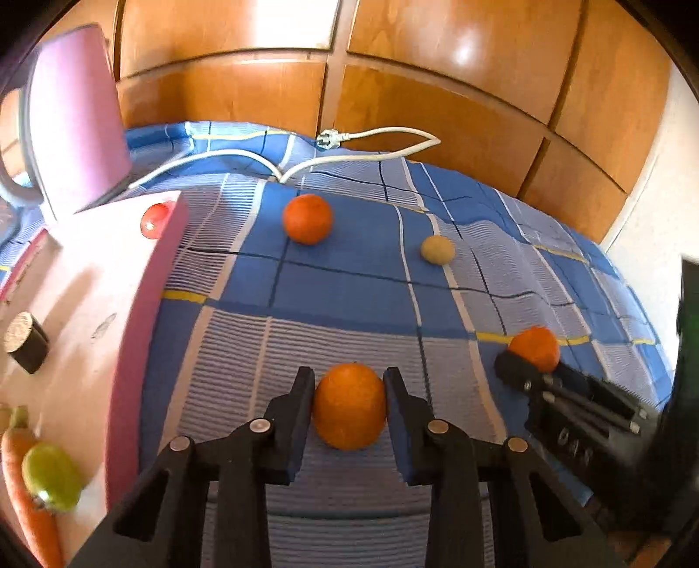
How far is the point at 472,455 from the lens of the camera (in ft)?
0.204

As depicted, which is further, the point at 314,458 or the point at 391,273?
the point at 391,273

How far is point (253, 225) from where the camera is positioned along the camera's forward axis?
0.208 metres

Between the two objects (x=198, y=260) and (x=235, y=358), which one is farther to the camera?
(x=198, y=260)

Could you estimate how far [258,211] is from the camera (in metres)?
0.219

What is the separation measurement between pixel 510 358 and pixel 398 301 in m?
0.088

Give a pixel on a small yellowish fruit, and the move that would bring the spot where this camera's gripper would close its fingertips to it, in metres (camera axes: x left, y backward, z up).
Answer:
(438, 250), offset (-0.077, -0.083, 0.080)

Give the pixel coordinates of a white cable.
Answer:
(370,157)

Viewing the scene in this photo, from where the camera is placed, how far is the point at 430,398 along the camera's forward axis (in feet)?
0.454

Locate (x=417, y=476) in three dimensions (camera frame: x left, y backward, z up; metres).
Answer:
(-0.020, -0.064, -0.049)

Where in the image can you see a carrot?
[27, 509]

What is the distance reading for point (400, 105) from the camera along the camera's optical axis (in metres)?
0.315

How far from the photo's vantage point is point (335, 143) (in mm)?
346

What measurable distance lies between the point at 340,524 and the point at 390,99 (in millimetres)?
460

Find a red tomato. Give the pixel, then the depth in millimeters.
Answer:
(154, 220), 160 millimeters

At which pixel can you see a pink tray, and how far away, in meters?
(148, 328), 0.118 meters

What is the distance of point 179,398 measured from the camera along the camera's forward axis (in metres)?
0.109

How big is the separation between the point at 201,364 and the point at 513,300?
0.244 meters

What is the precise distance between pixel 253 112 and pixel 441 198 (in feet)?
1.001

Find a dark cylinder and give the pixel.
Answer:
(26, 344)

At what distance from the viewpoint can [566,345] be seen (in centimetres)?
18.8

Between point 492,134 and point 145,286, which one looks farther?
point 492,134

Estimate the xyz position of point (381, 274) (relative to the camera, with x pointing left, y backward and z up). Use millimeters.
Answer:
(-26, -200, 22)
